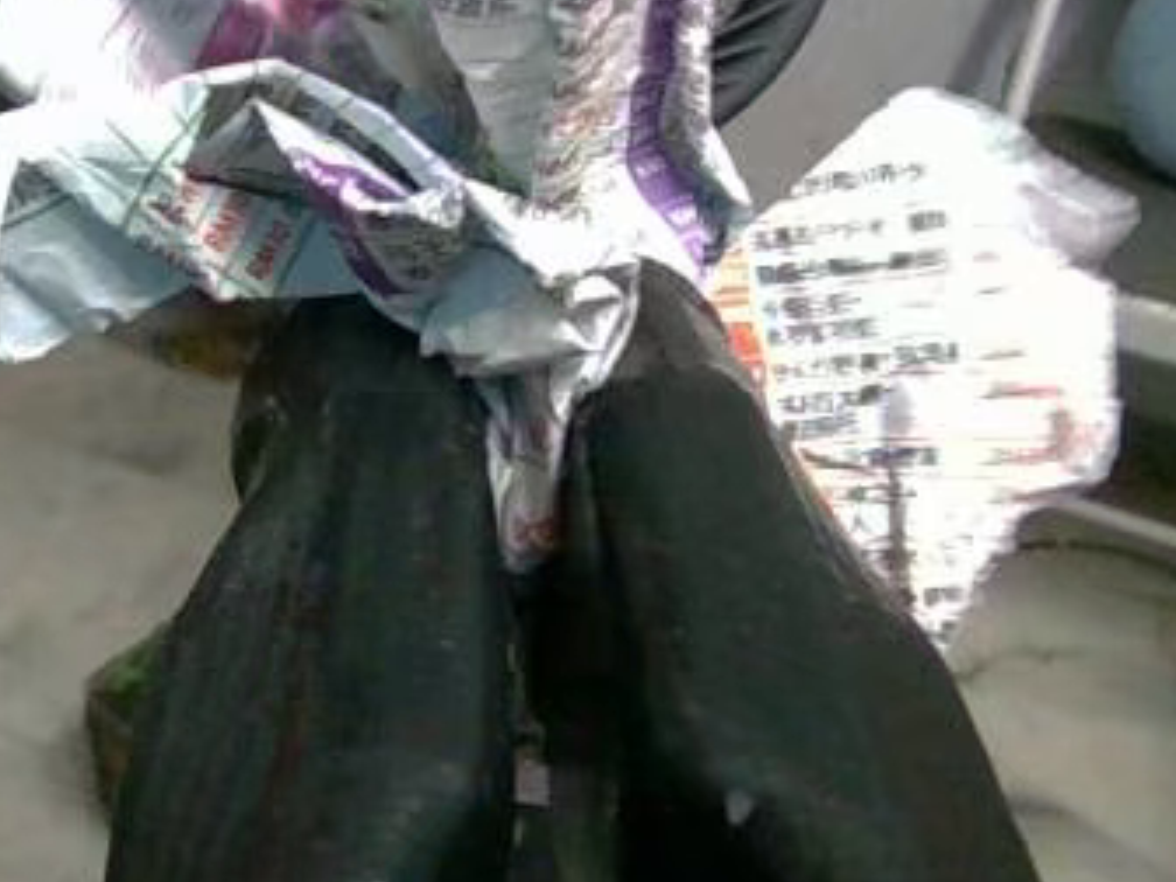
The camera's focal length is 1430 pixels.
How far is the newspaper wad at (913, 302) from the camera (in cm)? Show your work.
Real span ≈ 3.1 cm
Opposite edges: (796, 187), (1096, 481)
Apparent span = √((1096 − 796)² + (481 − 187)²) = 420 px
Depth = focal length × real span ÷ apparent span = 1430 × 3.1 ÷ 420 = 10.6 cm
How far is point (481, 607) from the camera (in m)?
0.063
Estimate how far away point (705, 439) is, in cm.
6.8
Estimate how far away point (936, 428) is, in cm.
10.6
